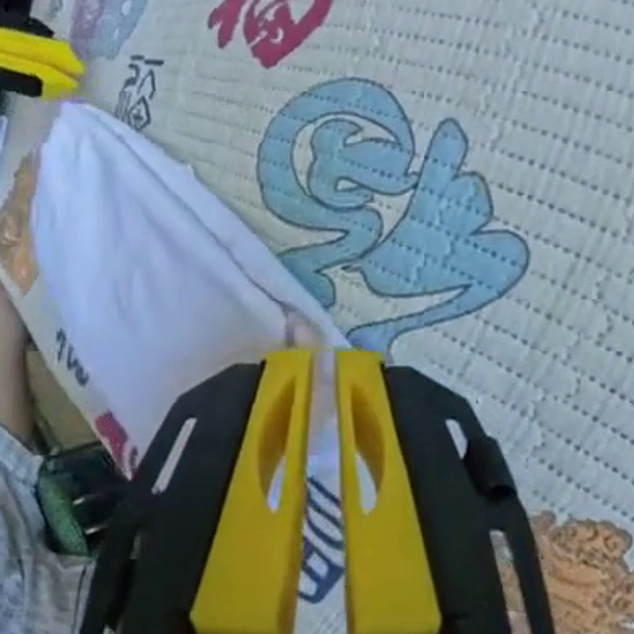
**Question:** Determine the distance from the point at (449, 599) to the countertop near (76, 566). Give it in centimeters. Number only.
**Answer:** no countertop visible

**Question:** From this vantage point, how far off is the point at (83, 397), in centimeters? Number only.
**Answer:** 37.0

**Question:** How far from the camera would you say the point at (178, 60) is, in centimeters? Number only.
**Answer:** 29.1

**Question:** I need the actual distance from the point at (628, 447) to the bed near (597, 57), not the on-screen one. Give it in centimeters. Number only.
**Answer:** 14.9

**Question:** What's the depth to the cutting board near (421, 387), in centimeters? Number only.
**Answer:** no cutting board in this image

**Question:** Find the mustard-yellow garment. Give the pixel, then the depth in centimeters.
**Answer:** not visible

